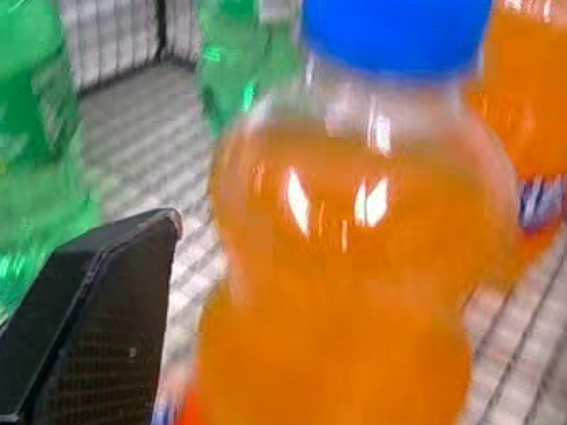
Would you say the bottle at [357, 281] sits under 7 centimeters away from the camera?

No.

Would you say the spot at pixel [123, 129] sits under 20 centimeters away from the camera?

No.

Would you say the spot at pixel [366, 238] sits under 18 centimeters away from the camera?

Yes.

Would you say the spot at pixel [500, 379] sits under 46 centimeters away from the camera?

Yes.

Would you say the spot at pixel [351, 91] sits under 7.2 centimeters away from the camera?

No.

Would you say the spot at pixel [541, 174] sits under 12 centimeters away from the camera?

No.

